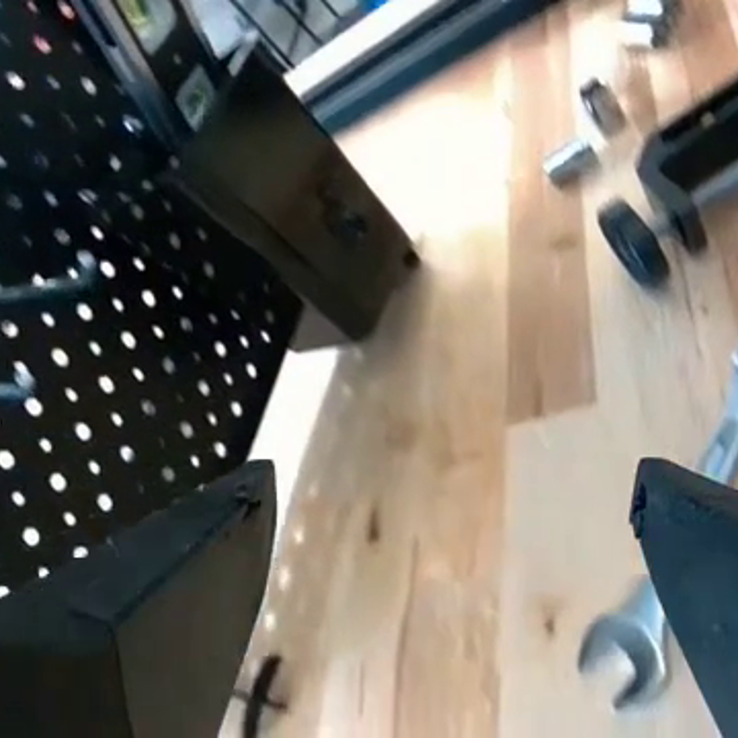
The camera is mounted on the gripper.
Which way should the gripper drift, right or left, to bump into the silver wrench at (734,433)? right
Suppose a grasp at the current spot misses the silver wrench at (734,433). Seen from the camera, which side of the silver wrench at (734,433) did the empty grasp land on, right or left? left
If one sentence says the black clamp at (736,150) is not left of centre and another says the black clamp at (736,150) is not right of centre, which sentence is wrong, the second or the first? the second
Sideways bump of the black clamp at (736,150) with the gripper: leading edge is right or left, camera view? right
